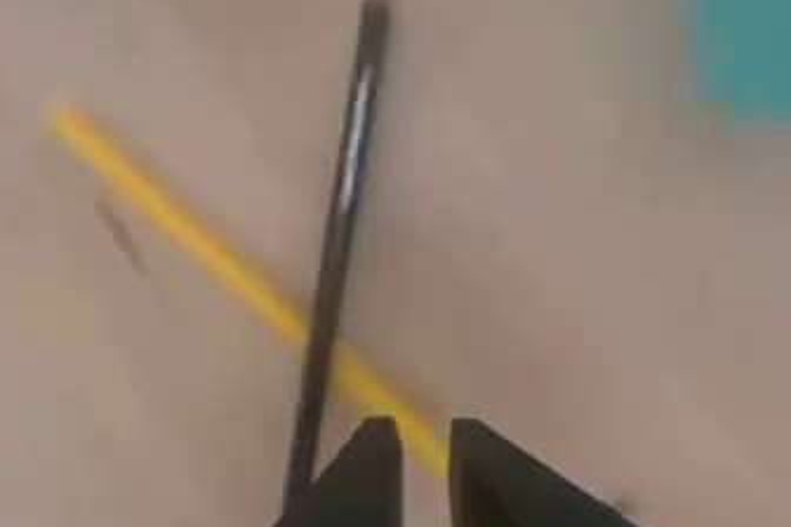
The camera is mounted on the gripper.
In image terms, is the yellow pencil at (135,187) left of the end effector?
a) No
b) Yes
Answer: b)
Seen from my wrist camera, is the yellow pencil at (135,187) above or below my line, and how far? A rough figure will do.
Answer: Up 2 centimetres.
